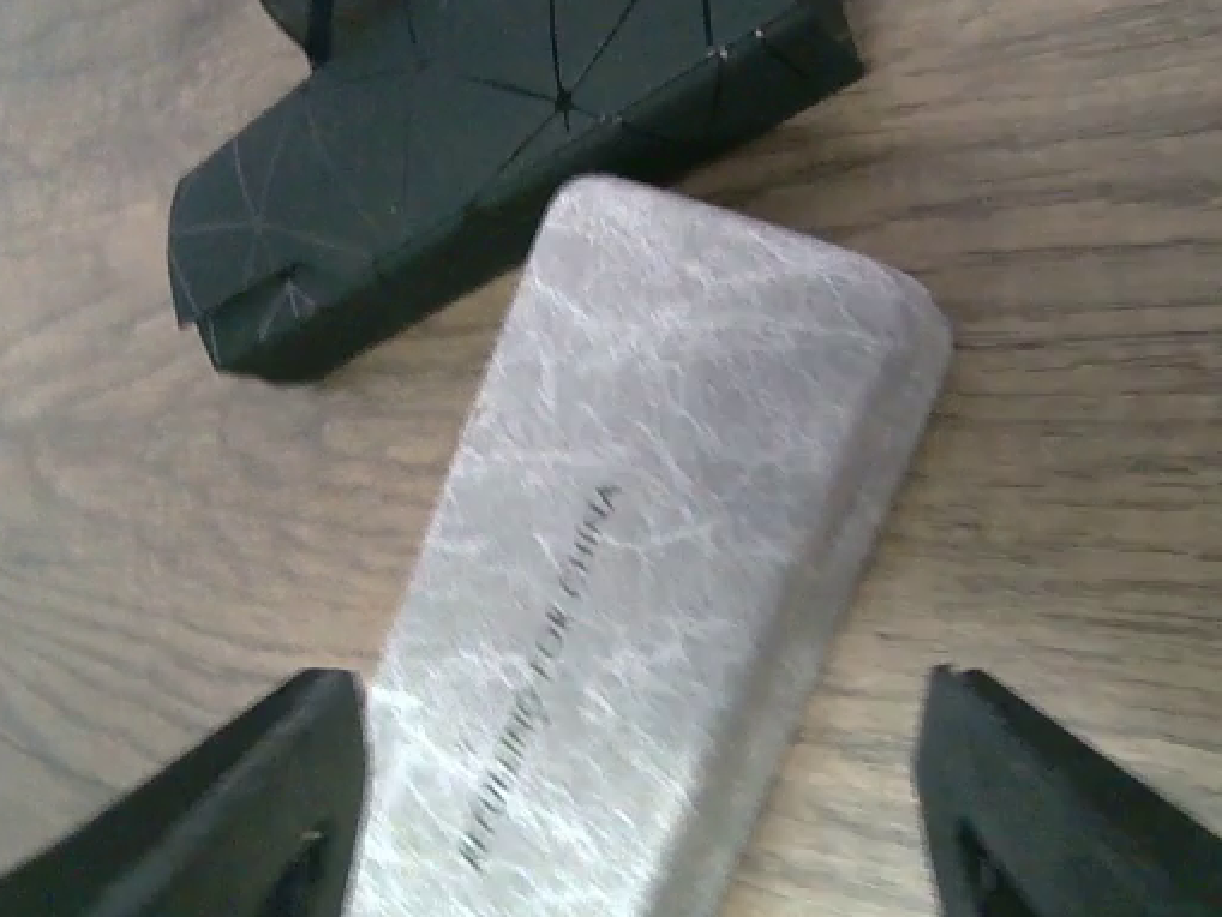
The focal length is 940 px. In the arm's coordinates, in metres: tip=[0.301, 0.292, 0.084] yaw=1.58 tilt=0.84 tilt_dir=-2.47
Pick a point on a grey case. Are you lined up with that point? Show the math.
Grey case: pixel (704, 402)
Going straight down, the gripper lands at: (888, 668)
Error right in the picture ≈ -0.013 m
Error up in the picture ≈ 0.040 m
Picture right, in the arm's axes = (cos(yaw), sin(yaw)) = (cos(1.58), sin(1.58)) = (-0.009, 1.000)
Picture up, in the arm's axes = (-sin(yaw), cos(yaw)) = (-1.000, -0.009)
Move = error right × picture right + error up × picture up = -0.013 × (-0.009, 1.000) + 0.040 × (-1.000, -0.009) = (-0.040, -0.013) m
New position = tip + move = (0.301, 0.292) + (-0.040, -0.013) = (0.261, 0.279) m
Distance to move = √((-0.040)² + (-0.013)²) = 0.042 m
Lined up (within 0.02 m)? 0.042 ≥ 0.02, so no
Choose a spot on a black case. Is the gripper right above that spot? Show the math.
Black case: pixel (649, 15)
Going straight down, the gripper lands at: (888, 668)
Error right in the picture ≈ -0.021 m
Error up in the picture ≈ 0.104 m
Picture right, in the arm's axes = (cos(yaw), sin(yaw)) = (cos(1.58), sin(1.58)) = (-0.009, 1.000)
Picture up, in the arm's axes = (-sin(yaw), cos(yaw)) = (-1.000, -0.009)
Move = error right × picture right + error up × picture up = -0.021 × (-0.009, 1.000) + 0.104 × (-1.000, -0.009) = (-0.104, -0.022) m
New position = tip + move = (0.301, 0.292) + (-0.104, -0.022) = (0.197, 0.270) m
Distance to move = √((-0.104)² + (-0.022)²) = 0.106 m
Lined up (within 0.02 m)? 0.106 ≥ 0.02, so no
